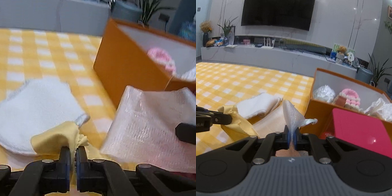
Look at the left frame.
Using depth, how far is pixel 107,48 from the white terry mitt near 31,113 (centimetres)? 20.6 cm
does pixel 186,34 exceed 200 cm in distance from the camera Yes
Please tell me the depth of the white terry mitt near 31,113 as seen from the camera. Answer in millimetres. 266 mm
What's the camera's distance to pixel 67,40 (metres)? 0.533 m
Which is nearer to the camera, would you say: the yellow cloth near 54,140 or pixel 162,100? The yellow cloth near 54,140
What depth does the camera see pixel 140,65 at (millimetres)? 306 mm
